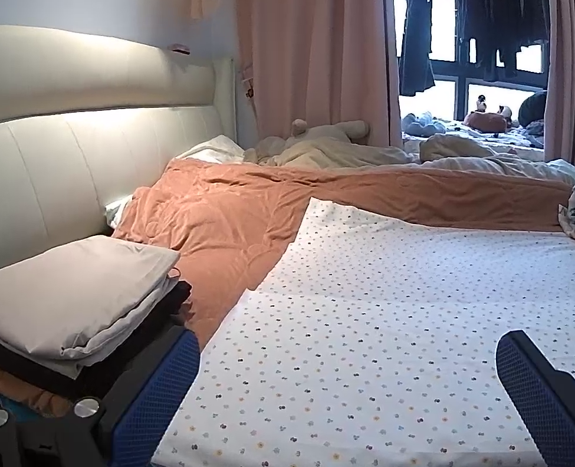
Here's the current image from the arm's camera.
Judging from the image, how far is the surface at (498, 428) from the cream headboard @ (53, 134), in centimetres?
109.2 cm

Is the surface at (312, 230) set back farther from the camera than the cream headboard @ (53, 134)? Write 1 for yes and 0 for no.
1

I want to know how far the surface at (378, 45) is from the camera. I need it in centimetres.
155.6 cm

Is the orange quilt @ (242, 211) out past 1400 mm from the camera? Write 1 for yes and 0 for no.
0

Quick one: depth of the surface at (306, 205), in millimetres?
1098 mm

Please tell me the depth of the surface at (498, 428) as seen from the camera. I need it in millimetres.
332 mm

